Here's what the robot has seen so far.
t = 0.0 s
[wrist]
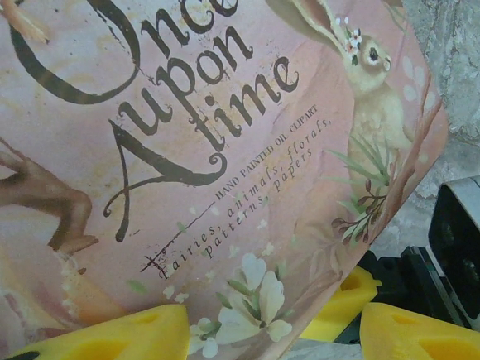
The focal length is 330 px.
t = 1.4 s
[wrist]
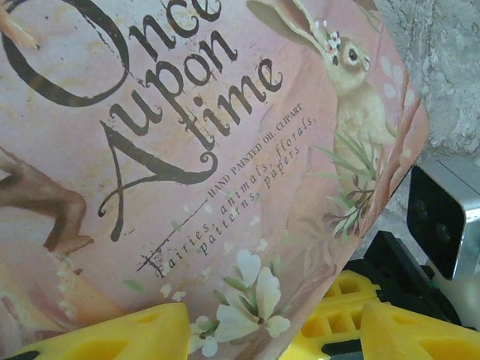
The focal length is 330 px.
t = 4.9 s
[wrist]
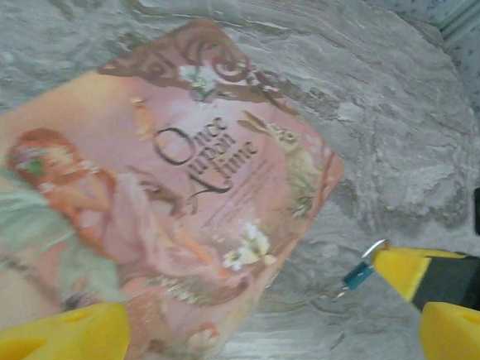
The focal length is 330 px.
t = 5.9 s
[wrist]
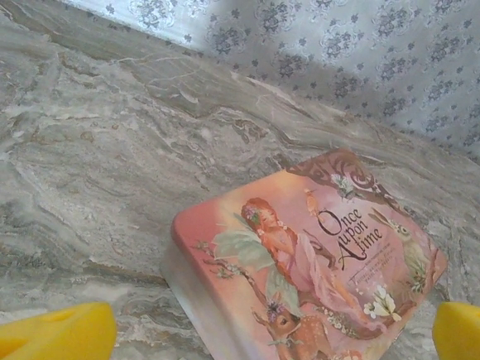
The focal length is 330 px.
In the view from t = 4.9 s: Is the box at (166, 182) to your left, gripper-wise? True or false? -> true
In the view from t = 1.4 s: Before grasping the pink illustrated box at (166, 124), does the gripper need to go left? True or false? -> true
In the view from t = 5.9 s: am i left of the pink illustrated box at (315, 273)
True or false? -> true
